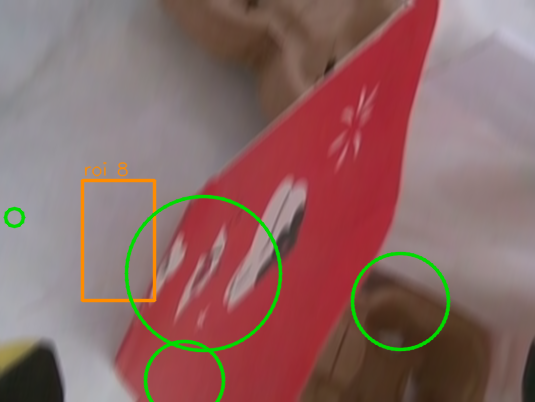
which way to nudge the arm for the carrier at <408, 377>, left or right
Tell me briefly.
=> My answer: right.
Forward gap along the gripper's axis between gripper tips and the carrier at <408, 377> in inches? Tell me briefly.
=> Roughly 7.8 inches.
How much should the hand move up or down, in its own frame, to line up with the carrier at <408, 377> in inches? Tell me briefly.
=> Move 8.6 inches down.
